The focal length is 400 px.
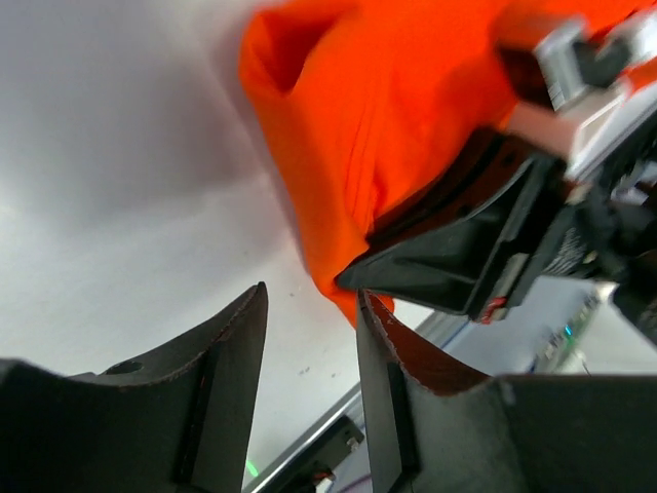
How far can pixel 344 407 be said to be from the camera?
14.63 inches

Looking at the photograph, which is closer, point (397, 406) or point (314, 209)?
point (397, 406)

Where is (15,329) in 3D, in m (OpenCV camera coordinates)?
(-0.116, 0.030, 0.148)

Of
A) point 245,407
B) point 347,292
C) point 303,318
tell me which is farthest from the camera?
point 303,318

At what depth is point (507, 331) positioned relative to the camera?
638 mm

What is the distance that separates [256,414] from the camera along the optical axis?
11.25 inches

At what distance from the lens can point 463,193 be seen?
0.701ft

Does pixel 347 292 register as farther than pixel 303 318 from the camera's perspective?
No

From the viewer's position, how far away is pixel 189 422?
0.068m

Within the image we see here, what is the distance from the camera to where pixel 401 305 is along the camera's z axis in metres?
0.337

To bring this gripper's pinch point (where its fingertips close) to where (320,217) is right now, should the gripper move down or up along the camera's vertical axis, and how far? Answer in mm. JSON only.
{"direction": "up", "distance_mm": 31}

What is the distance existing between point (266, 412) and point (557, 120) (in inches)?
10.30

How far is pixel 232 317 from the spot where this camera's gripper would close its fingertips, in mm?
45

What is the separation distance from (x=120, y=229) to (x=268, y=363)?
0.141 m

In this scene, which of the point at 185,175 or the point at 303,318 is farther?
the point at 303,318

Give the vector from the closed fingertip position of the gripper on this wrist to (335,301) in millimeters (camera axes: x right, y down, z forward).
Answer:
(11, 13, 90)

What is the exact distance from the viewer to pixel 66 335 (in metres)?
0.162

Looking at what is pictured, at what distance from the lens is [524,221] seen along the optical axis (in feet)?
0.686

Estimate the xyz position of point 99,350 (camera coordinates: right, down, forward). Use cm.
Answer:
(-10.1, 4.5, 17.6)

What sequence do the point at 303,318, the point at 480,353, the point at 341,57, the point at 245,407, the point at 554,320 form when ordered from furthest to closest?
1. the point at 554,320
2. the point at 480,353
3. the point at 303,318
4. the point at 341,57
5. the point at 245,407

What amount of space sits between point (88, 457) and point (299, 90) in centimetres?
10.8

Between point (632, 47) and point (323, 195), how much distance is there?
16.0cm

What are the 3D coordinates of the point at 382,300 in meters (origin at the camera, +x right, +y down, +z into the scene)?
(0.036, 0.033, 0.258)

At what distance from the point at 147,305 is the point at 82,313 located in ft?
0.084

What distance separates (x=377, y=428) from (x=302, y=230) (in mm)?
114

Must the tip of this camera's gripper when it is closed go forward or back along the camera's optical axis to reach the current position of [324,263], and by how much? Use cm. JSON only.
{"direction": "forward", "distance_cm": 4.7}

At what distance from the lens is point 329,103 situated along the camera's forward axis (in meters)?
0.134
